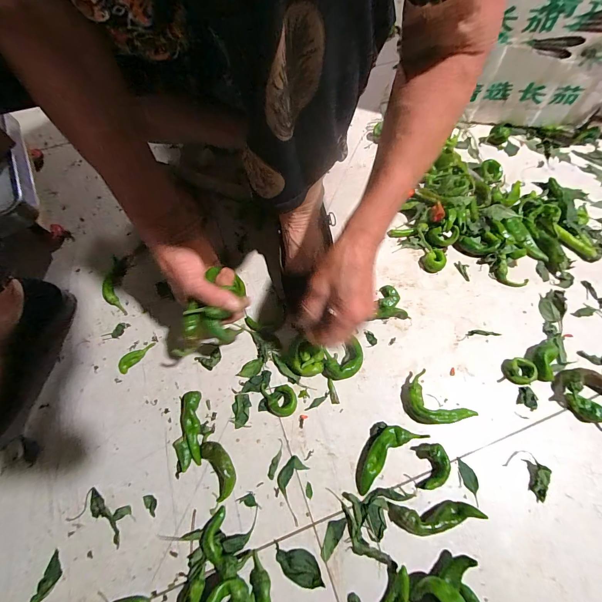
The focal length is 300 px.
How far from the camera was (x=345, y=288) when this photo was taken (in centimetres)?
30.8

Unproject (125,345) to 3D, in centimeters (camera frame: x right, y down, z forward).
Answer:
(-26.3, 6.7, 45.1)

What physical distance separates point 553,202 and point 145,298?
2.259 feet

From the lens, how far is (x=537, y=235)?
0.499 m

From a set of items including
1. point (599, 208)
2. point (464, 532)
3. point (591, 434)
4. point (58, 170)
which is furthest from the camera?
point (58, 170)

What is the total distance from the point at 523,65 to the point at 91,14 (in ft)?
2.166

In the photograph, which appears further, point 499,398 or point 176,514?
point 499,398

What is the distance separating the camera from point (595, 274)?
0.476m

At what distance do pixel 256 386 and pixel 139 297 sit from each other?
0.784ft

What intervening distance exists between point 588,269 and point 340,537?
0.540 metres

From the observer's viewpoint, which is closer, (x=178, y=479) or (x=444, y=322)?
(x=178, y=479)

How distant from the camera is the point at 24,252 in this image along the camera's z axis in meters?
0.479

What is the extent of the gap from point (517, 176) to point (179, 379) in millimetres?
691

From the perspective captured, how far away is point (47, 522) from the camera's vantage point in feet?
1.208

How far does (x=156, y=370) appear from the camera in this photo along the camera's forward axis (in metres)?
0.435

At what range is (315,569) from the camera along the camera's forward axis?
0.334m

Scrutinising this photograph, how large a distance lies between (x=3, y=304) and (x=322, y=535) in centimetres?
48.3

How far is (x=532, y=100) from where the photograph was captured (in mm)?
578

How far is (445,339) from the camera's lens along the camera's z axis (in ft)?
1.451

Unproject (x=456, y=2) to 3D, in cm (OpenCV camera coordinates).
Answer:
(12.1, -23.3, 23.5)

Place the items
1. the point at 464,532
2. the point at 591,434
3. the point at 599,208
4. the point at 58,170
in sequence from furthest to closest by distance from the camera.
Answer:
the point at 58,170, the point at 599,208, the point at 591,434, the point at 464,532

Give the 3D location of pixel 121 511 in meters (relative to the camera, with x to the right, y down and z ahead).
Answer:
(-0.218, 0.255, 0.366)

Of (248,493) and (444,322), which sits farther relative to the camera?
(444,322)
